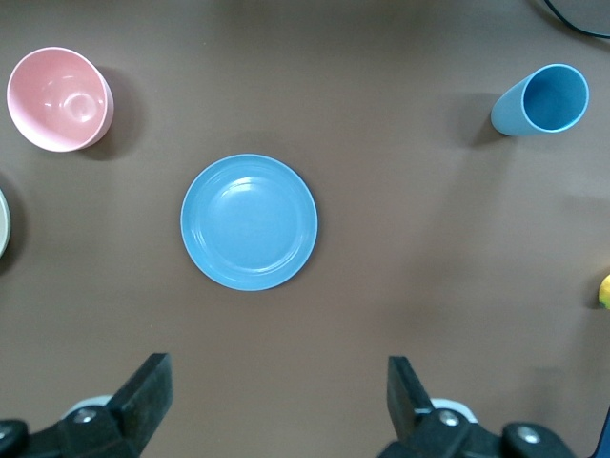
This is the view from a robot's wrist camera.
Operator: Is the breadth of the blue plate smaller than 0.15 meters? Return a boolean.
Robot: False
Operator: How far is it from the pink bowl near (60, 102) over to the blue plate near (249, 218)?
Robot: ~0.321 meters
